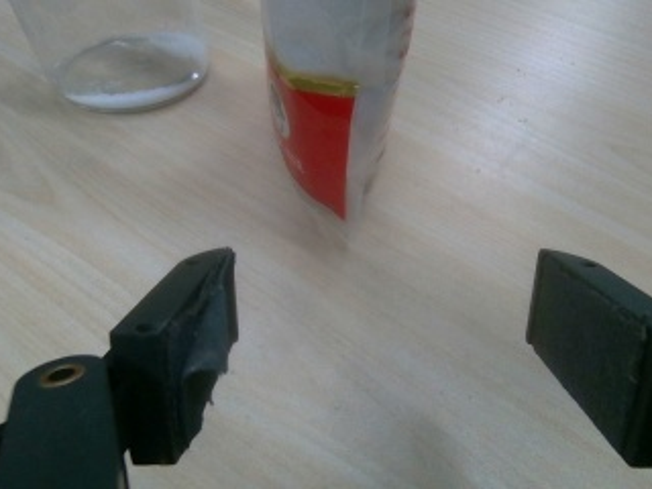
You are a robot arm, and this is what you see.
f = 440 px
What depth would a depth sensor at the camera report for the surface at (68,269)?

Approximately 16.6 centimeters.

Farther one, the surface at (49,343) or the surface at (490,202)?

The surface at (490,202).

Distance from camera to the surface at (174,131) minus distance to the surface at (247,420): what is it?

Approximately 8.0 centimeters.

How far into the scene is the surface at (94,257), counting from the camera?

Approximately 17.0 centimeters.

